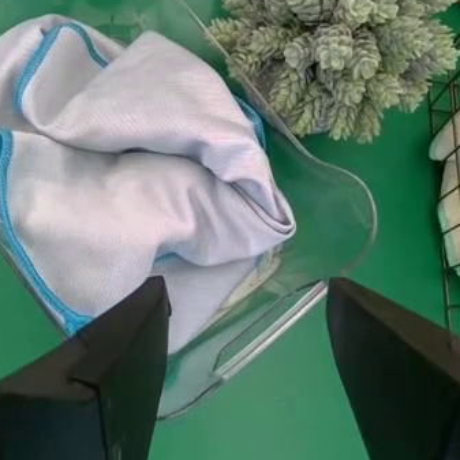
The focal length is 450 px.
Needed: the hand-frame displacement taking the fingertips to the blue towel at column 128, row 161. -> Left 58 mm, up 0 mm, forward 168 mm
